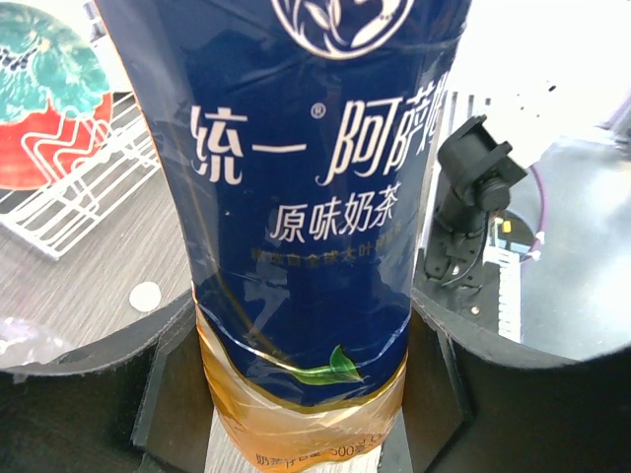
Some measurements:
- Compute the depth of the spot at x=417, y=321 in camera coordinates.
- Along the camera's viewing axis, the spot at x=417, y=321 is 0.102 m out.
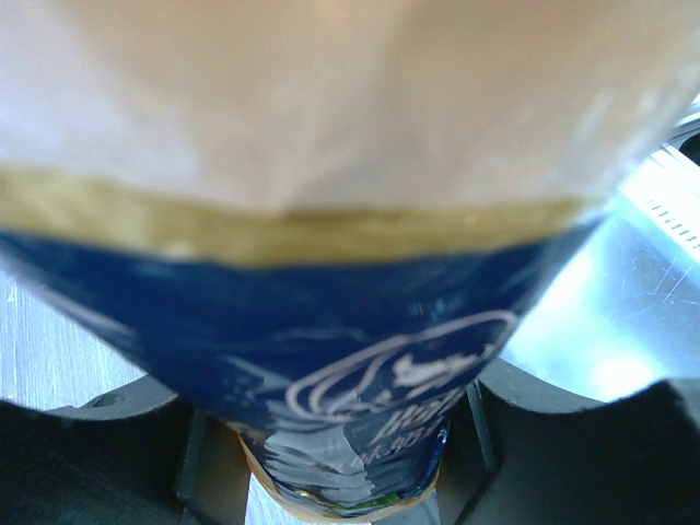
- Compute the depth of the spot at x=662, y=251 in camera coordinates.
- Along the camera's viewing axis, the spot at x=662, y=251 is 0.513 m out.
